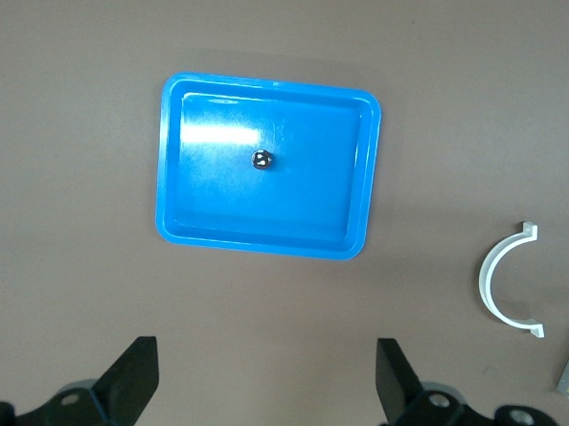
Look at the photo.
**Question:** depth from camera for pixel (x=439, y=123)
**Answer:** Roughly 589mm from the viewpoint.

**Question:** distance camera pixel (x=380, y=103)
**Answer:** It's roughly 585mm from the lens.

**Question:** how far pixel (x=64, y=286) from pixel (x=175, y=311)
**Answer:** About 191mm apart.

